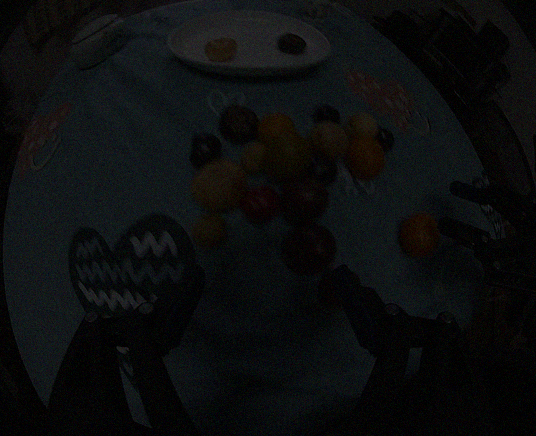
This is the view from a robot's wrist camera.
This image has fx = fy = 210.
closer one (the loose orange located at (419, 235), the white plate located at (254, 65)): loose orange
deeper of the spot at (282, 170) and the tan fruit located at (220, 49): tan fruit located at (220, 49)
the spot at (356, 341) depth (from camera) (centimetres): 15.3
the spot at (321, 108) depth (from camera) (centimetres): 20.1
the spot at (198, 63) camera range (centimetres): 18.5
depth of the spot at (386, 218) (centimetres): 19.5
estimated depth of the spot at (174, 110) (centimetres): 19.4
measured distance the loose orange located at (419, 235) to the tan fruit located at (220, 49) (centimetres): 31.8
